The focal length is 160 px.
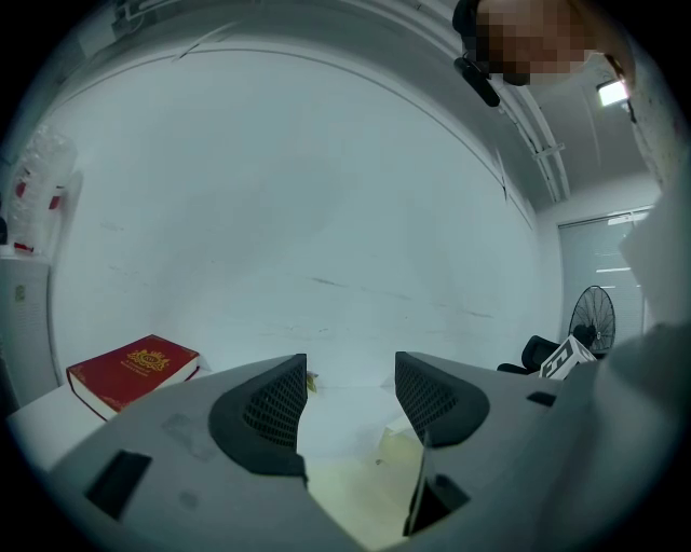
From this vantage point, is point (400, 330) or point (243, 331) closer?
point (243, 331)

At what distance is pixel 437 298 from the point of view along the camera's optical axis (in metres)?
0.576

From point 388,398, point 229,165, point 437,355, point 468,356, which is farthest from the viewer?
point 468,356

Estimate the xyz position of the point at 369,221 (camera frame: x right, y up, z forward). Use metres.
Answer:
(0.070, 0.169, 0.490)

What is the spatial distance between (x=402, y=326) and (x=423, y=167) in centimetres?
67.0

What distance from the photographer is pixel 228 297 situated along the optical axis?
34.8cm

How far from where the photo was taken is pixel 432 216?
1.942 feet

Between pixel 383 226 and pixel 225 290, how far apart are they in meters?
0.489

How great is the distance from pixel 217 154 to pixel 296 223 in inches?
13.30

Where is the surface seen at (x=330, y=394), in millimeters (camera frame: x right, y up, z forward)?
(-48, -346, 411)

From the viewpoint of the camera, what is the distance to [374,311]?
1.574ft

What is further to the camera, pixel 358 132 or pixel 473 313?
pixel 473 313

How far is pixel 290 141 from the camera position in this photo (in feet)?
1.356

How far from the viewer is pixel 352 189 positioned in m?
0.476

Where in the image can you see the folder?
[356, 500]

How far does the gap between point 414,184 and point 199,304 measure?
806 millimetres

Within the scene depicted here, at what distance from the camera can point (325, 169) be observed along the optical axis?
1.472 ft

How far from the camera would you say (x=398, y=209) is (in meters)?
0.534
